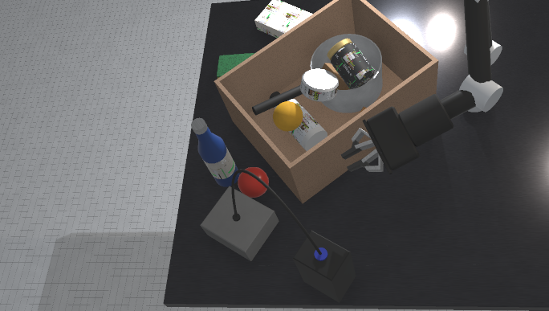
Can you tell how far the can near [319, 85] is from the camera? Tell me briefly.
The can near [319, 85] is at a depth of 4.3 feet.
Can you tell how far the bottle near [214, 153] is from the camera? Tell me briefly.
The bottle near [214, 153] is at a depth of 4.2 feet.
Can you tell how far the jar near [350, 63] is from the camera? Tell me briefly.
The jar near [350, 63] is at a depth of 4.3 feet.
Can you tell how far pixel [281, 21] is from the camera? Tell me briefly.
Pixel [281, 21] is at a depth of 5.2 feet.
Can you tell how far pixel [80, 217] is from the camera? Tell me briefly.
Pixel [80, 217] is at a depth of 8.1 feet.
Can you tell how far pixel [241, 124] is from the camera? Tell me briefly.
Pixel [241, 124] is at a depth of 4.6 feet.
